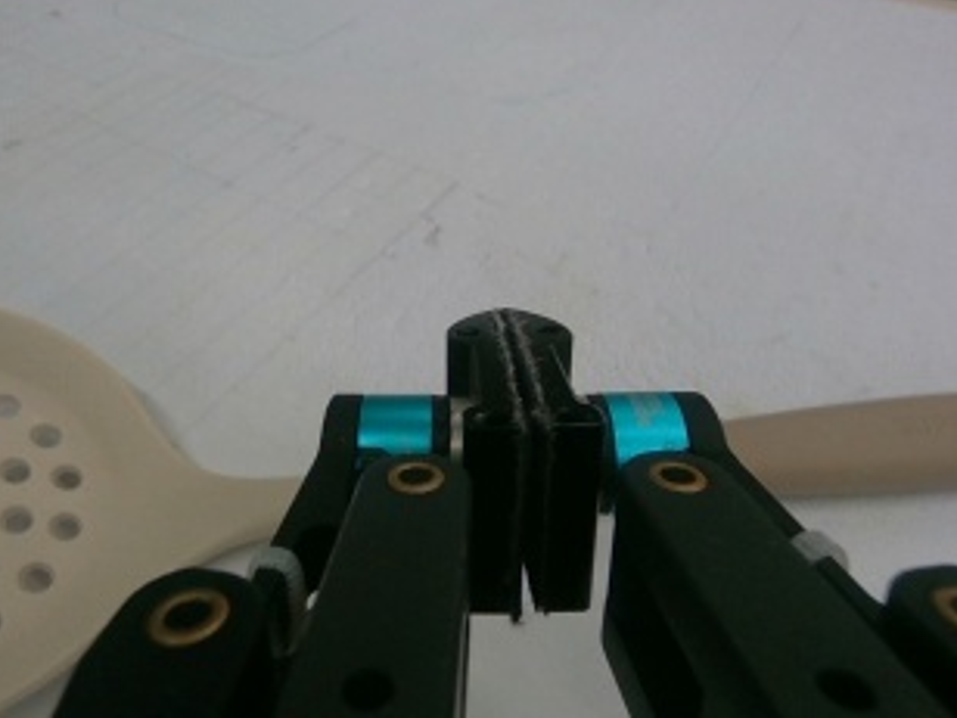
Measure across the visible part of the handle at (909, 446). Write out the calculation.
Actual size ≈ 2.2 cm
Endpoints: (905, 399), (914, 492)
Size in pixels = √((914 − 905)² + (492 − 399)²) = 93 px
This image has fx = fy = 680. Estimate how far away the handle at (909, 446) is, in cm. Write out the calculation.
Distance = focal length × actual size / size in pixels = 680 × 2.2 / 93 = 16.1 cm
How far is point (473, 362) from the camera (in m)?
0.09
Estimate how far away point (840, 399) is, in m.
0.19
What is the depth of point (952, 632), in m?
0.05
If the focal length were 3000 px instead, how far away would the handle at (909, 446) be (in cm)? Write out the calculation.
Distance = focal length × actual size / size in pixels = 3000 × 2.2 / 93 = 71.0 cm
